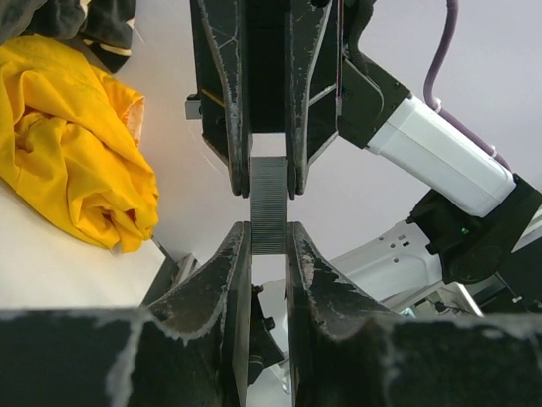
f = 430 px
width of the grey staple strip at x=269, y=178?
approx. 0.012 m
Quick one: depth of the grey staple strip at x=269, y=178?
approx. 0.145 m
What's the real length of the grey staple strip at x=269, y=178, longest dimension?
approx. 0.032 m
